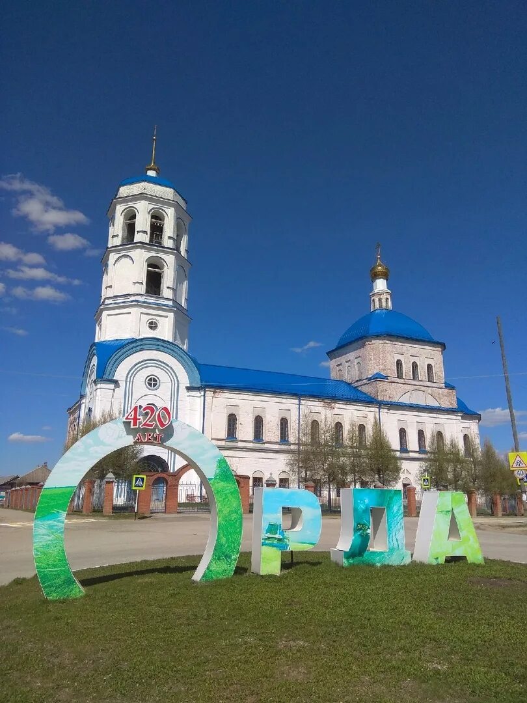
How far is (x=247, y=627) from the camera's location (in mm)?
5988

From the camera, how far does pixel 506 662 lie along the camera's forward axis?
15.9ft

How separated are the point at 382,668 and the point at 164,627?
8.51 feet

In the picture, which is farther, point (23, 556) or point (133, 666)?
point (23, 556)

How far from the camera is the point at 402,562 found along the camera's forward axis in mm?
10047

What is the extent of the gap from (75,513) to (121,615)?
2340 centimetres

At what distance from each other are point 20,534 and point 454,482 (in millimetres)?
32705

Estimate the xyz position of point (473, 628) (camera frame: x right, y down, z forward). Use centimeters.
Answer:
(244, 321, 587)

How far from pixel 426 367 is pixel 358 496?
130ft

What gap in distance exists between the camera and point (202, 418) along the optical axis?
116 feet

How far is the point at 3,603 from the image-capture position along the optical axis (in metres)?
7.50

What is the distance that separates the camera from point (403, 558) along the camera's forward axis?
10.1 meters

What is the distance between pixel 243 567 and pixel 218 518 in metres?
1.98

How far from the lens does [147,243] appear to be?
111ft

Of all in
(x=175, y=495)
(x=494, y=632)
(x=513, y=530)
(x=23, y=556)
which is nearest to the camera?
(x=494, y=632)

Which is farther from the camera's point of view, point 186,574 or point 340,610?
point 186,574

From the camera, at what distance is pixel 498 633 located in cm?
570

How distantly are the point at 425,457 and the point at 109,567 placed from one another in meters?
37.2

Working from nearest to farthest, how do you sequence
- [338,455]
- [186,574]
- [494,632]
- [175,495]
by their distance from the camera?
[494,632], [186,574], [175,495], [338,455]

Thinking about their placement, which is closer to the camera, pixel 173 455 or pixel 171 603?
pixel 171 603

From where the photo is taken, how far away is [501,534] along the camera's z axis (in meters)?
19.7

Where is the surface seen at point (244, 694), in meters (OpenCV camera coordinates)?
(-0.16, 2.89, 4.27)

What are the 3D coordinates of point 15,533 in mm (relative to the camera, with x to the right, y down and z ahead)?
(-9017, 6606, 18375)
